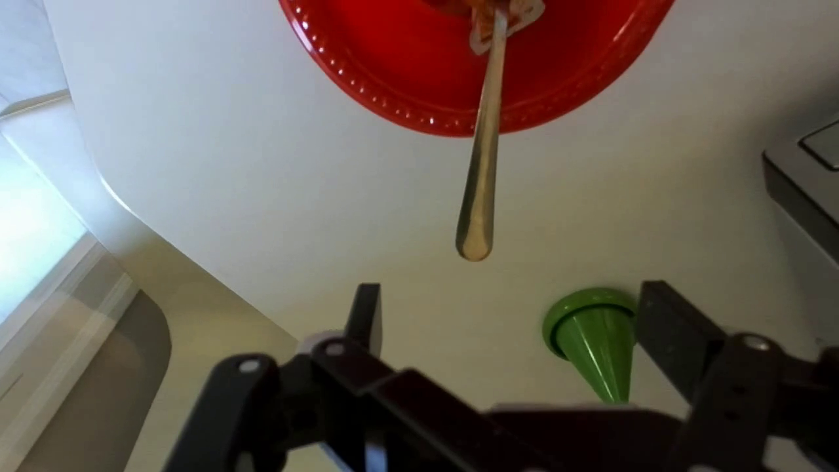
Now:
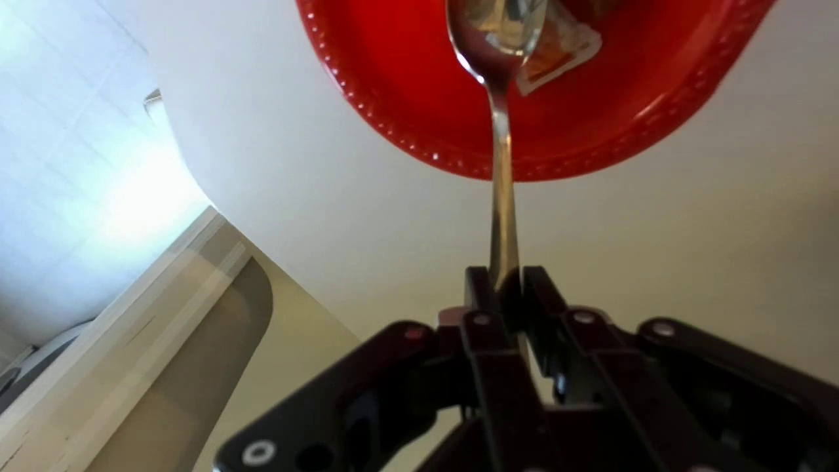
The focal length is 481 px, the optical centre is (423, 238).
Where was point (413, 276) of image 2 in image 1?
[360, 264]
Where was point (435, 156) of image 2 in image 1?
[406, 116]
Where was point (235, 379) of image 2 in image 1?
[131, 434]
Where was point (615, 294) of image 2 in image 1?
[555, 256]
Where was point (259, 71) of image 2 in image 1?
[190, 48]
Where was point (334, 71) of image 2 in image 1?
[302, 28]
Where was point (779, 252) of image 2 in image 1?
[689, 196]
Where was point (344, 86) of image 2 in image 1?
[312, 45]
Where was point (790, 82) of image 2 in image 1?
[694, 42]
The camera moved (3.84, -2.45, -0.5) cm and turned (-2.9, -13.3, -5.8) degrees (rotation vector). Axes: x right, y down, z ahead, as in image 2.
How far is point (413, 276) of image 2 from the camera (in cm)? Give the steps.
Same point in image 1: (360, 264)
Lens distortion: small
Without the rotation = (360, 264) rotated by (2.9, 13.3, 5.8) degrees = (471, 239)
Shift in x = 471 - 413 = 58 px
Pixels from centre = 471 - 423 = 48 px
Depth = (focal length * move right - pixels from centre * move ahead) / shift = (481 * 3.84 - 48 * (-0.5)) / 58 = (1847.04 - (-24)) / 58 = 1871.04 / 58 = 32.3 cm
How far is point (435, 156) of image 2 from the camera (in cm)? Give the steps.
Same point in image 1: (406, 116)
Lens distortion: small
Without the rotation = (406, 116) rotated by (2.9, 13.3, 5.8) degrees = (534, 91)
Shift in x = 534 - 435 = 99 px
Pixels from centre = 534 - 423 = 111 px
Depth = (focal length * move right - pixels from centre * move ahead) / shift = (481 * 3.84 - 111 * (-0.5)) / 99 = (1847.04 - (-55.5)) / 99 = 1902.54 / 99 = 19.2 cm
